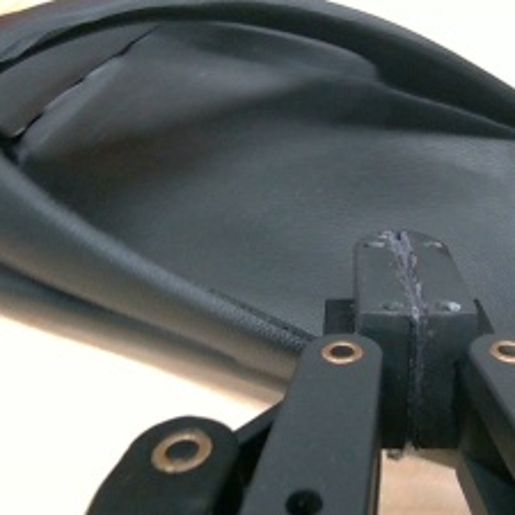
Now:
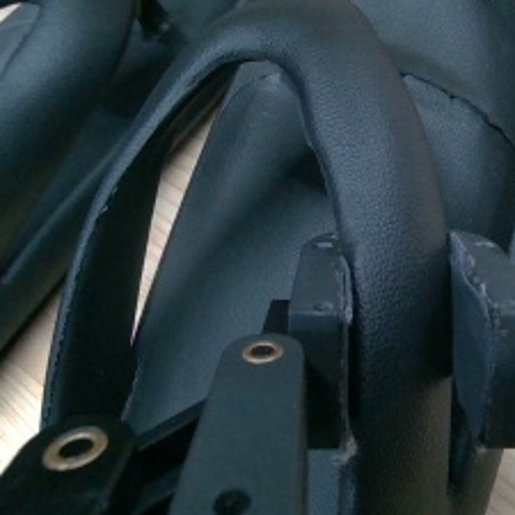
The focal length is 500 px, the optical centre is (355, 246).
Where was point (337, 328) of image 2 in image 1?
on the gripper
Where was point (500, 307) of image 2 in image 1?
on the gripper
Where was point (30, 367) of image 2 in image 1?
out of view
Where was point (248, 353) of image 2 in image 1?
on the gripper
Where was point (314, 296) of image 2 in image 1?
on the gripper
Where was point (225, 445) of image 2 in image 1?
on the gripper
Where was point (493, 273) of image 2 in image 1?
on the gripper
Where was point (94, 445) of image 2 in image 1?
on the gripper
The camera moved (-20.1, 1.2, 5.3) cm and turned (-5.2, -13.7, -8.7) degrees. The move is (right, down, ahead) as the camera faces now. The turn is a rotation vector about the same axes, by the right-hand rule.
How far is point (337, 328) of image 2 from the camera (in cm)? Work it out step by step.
Match in image 1: it moves with the camera, so can't triangulate
Depth ≈ 7.3 cm
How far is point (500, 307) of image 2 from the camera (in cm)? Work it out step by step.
Match in image 1: it moves with the camera, so can't triangulate
Depth ≈ 7.2 cm
